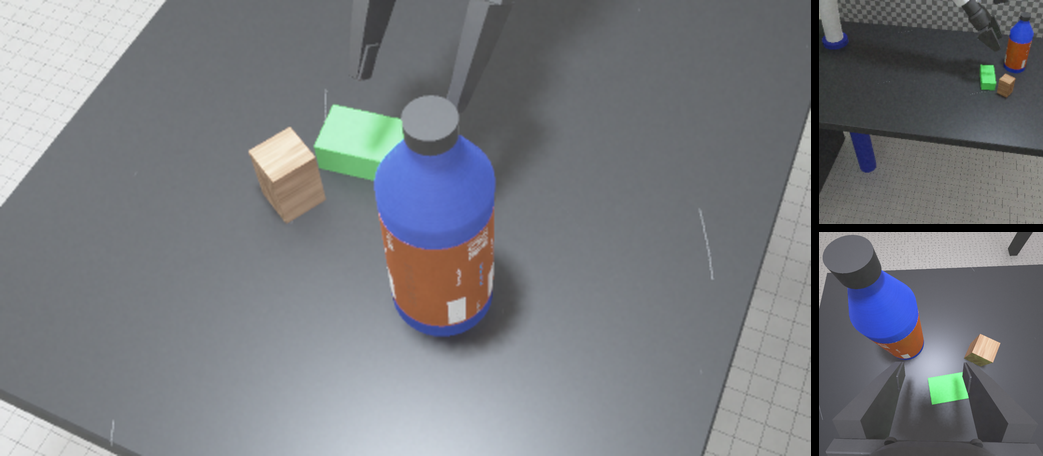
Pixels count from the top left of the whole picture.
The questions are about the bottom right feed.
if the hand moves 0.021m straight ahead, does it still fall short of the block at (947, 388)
Yes.
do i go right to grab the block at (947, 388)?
Yes.
